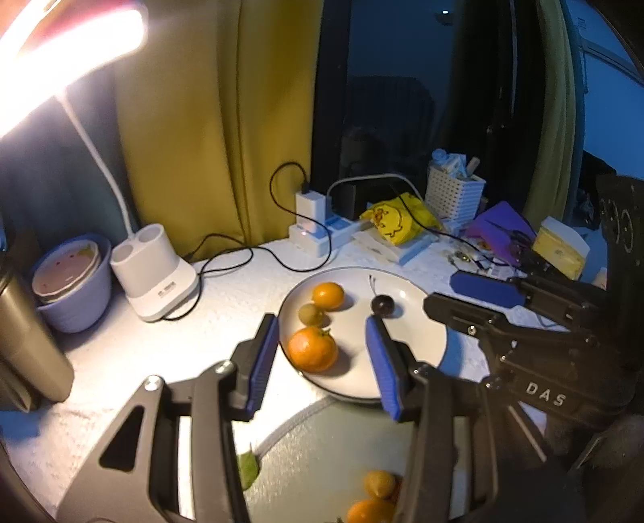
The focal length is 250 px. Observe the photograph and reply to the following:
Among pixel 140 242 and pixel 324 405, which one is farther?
pixel 140 242

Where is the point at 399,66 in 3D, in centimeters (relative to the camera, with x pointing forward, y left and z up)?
(42.6, -18.8, 45.4)

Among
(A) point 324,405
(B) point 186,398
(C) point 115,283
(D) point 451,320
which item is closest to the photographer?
(B) point 186,398

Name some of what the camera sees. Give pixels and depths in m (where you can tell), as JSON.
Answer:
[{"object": "dark cherry", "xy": [382, 304], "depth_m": 0.266}, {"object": "white plate", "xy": [419, 334], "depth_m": 0.251}, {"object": "purple bowl", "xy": [84, 306]}, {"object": "small green fruit", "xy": [310, 314], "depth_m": 0.251}]

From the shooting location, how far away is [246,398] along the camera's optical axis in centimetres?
6.7

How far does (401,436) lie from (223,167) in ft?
1.166

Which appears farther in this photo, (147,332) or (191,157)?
(191,157)

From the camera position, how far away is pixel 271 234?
408 mm

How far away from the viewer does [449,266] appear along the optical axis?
0.369 meters

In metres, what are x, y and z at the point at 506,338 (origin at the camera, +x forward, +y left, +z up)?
(0.087, -0.088, -0.038)

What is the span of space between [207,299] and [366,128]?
1.541ft

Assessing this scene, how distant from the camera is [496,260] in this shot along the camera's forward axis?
354mm

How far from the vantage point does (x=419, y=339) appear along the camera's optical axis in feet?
0.804

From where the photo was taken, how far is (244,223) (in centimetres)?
37.8

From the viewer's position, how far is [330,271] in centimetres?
30.7

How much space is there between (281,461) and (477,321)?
176 mm

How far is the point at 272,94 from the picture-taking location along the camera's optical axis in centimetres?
25.7

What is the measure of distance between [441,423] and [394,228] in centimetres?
34.6
